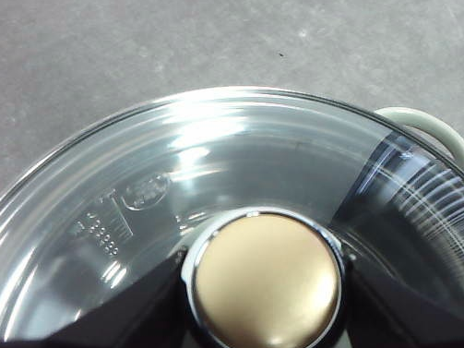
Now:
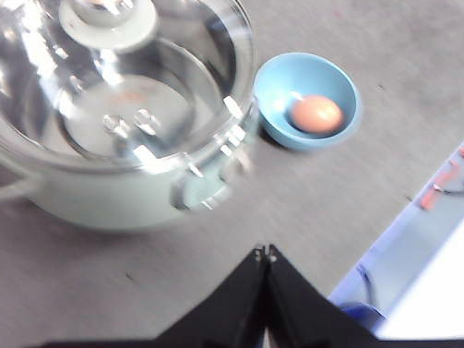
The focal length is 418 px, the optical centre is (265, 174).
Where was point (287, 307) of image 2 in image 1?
on the gripper
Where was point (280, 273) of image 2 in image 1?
on the gripper
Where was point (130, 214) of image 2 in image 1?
out of view
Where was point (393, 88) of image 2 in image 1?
out of view
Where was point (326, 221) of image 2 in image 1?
out of view
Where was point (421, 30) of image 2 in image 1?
out of view
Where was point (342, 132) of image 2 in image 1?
out of view
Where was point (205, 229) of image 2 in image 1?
out of view
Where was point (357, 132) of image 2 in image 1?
out of view
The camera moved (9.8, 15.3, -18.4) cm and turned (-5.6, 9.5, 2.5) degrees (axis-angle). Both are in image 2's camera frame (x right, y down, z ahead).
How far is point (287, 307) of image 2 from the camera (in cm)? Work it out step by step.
Same point in image 1: it moves with the camera, so can't triangulate
Estimated depth ≈ 9.0 cm
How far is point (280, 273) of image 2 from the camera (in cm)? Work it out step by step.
Same point in image 1: it moves with the camera, so can't triangulate
Estimated depth ≈ 10.8 cm
